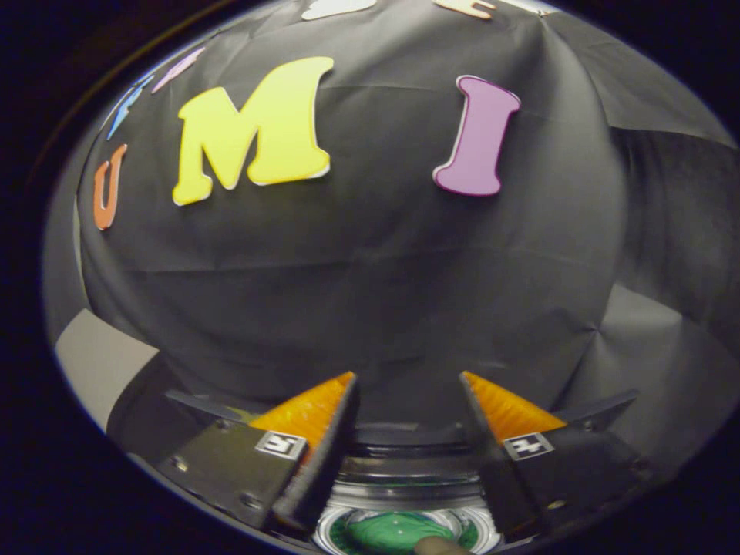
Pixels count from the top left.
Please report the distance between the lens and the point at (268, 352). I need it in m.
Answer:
I'd estimate 0.556 m.
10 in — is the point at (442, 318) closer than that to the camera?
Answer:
no
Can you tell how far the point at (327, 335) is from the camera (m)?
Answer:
Close to 0.523 m.
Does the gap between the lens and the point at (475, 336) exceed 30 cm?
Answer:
yes
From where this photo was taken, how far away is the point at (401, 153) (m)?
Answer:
0.362 m.
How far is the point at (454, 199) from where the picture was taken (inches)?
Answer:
Approximately 15.6 in.
